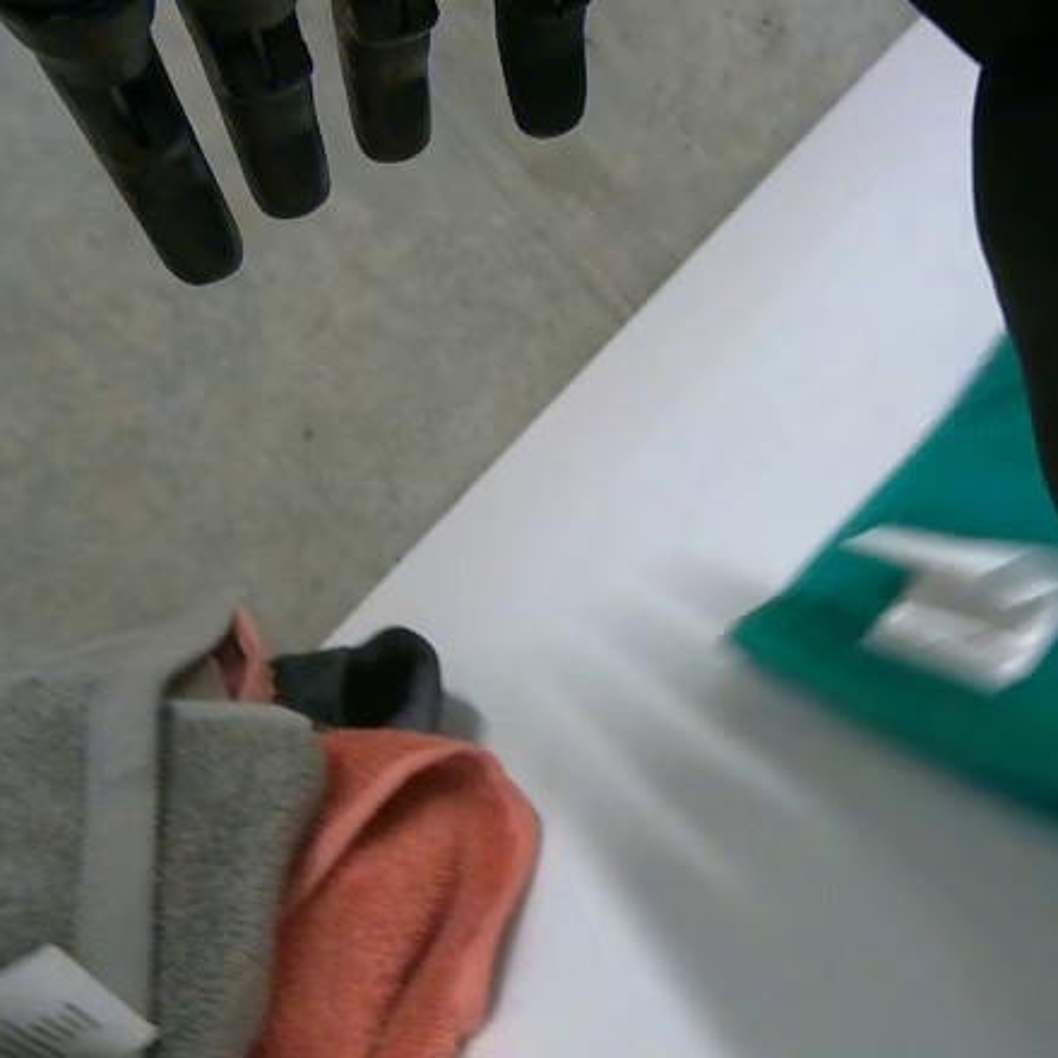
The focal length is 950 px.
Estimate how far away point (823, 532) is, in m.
0.30
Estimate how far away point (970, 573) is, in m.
0.24
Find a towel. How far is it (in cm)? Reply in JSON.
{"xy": [412, 876], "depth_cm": 27.3}
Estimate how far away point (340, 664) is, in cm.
34.4
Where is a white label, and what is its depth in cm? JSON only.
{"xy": [44, 1008], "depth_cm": 18.2}
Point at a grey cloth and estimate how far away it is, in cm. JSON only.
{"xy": [70, 804], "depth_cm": 25.7}
